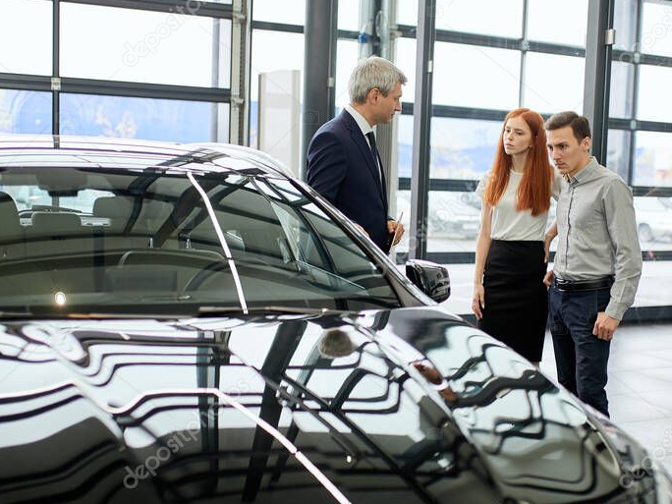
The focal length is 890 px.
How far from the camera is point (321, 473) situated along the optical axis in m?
1.33

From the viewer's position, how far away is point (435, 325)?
200 centimetres

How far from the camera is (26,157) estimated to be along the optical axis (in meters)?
2.35

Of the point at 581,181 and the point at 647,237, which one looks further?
the point at 647,237

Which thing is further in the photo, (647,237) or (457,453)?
(647,237)

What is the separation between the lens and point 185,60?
799cm

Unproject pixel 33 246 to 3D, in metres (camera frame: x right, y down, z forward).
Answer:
(-0.71, -0.01, 2.12)

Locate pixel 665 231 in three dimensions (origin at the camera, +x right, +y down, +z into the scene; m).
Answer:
(1.44, -0.09, 3.80)

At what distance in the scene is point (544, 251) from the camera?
359 cm

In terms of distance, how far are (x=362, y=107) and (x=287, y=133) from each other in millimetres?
4401

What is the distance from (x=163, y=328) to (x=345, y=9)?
6.06 metres

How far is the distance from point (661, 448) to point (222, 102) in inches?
215

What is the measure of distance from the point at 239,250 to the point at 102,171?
41 centimetres

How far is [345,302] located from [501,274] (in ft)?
5.27

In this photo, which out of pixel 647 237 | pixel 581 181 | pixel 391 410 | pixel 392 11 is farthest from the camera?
pixel 392 11

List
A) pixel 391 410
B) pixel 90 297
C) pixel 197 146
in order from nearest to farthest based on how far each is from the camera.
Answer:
pixel 391 410, pixel 90 297, pixel 197 146

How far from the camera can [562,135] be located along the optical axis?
10.6ft

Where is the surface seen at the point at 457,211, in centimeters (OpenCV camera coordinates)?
(84, -28, 613)

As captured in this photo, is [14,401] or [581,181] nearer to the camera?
[14,401]

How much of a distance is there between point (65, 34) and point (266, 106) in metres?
1.77

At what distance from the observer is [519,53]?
17.7ft

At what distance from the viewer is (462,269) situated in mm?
6165

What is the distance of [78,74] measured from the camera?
7.65m
